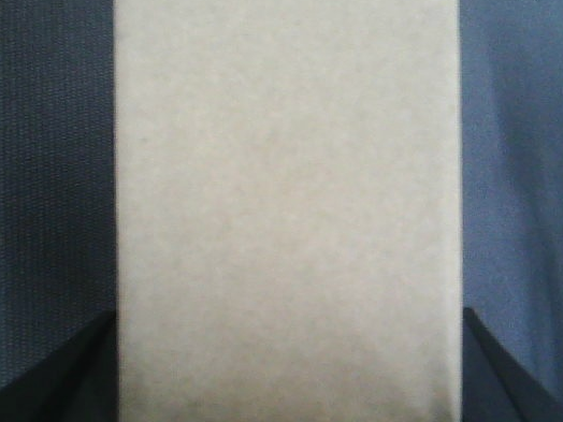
Prompt: Pick the farther one: the spot at pixel (18, 41) or the spot at pixel (196, 390).
Response: spot at pixel (18, 41)

Prompt: Pick the farther one: the spot at pixel (226, 244) or the spot at pixel (480, 67).
Response: spot at pixel (480, 67)

Prompt: Compute the depth of the spot at pixel (265, 378) in camera coordinates. Use centimeters. Roughly is fine.
Response: 7

Prompt: Check: the spot at pixel (426, 56) nearer than 5 centimeters to camera?
Response: no

Prompt: Now find how far the spot at pixel (196, 390) is from the spot at pixel (18, 41). Use centimeters. Roughly is fine.
Response: 17

Prompt: camera to the spot at pixel (422, 302) distance pls
Use centimeters. Roughly is fine.
Response: 7

Prompt: Q: distance between the spot at pixel (480, 67) and the spot at pixel (265, 378)? Use centimeters. Roughly is fine.
Response: 34

